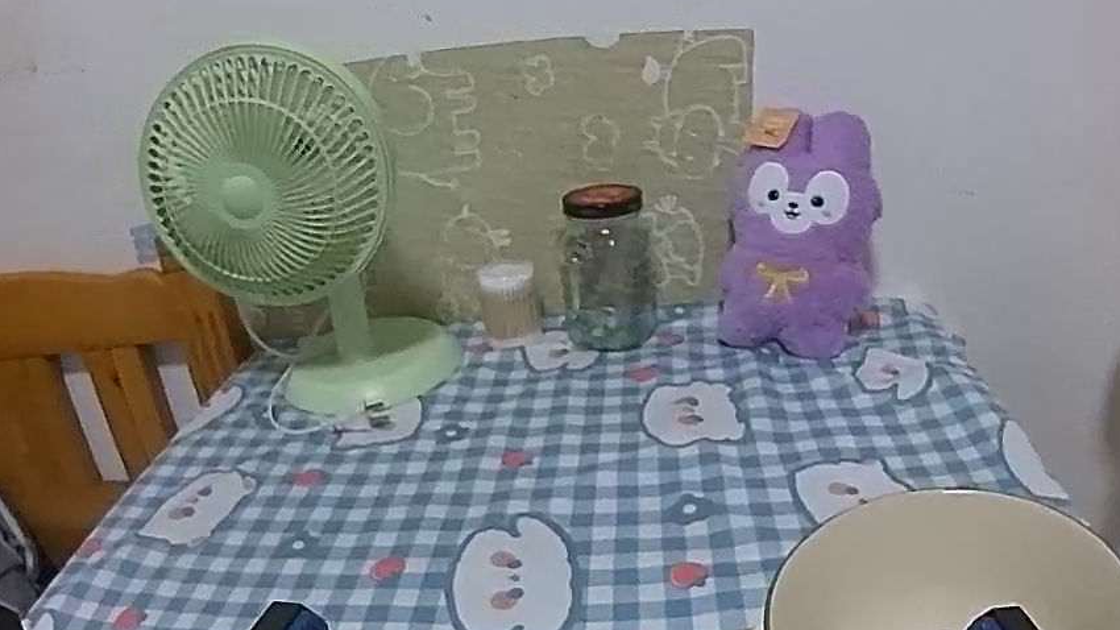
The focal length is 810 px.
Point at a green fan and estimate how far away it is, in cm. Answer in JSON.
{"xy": [283, 220], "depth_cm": 54.9}
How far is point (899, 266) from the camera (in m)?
0.80
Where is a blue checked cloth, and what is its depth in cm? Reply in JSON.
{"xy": [519, 484], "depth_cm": 55.9}
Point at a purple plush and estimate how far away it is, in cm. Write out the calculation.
Location: (801, 233)
Edge pixels: (729, 225), (872, 241)
Size in pixels = √((872 − 729)² + (241 − 225)²) = 144 px
Physical size ≈ 12.7 cm
Distance = focal length × physical size / size in pixels = 810 × 12.7 / 144 = 71.4 cm
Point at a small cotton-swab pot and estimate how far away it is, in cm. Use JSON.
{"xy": [505, 301], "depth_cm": 73.6}
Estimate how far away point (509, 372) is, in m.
0.71
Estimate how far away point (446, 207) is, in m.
0.77
